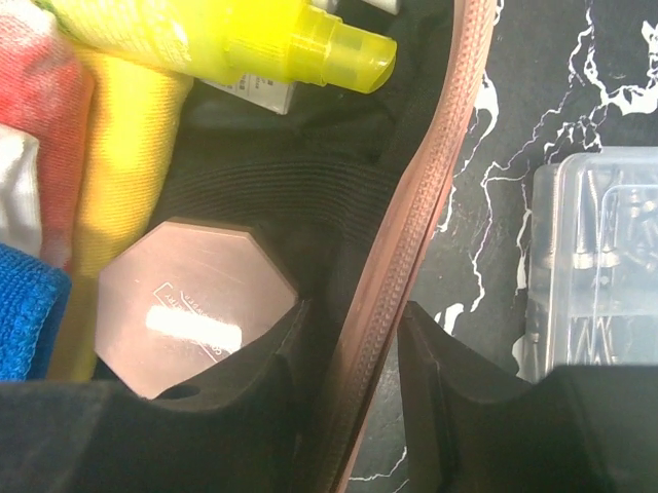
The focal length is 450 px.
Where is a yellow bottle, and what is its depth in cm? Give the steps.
Location: (213, 40)
Edge pixels: (63, 28), (394, 50)
Size in pixels = √((394 − 63)² + (50 − 28)²) = 332 px
Real size ≈ 8.9 cm
Distance = focal length × real size ÷ size in pixels = 450 × 8.9 ÷ 332 = 12.1 cm
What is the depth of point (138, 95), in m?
0.14
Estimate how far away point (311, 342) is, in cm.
12.9
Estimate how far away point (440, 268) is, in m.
0.22
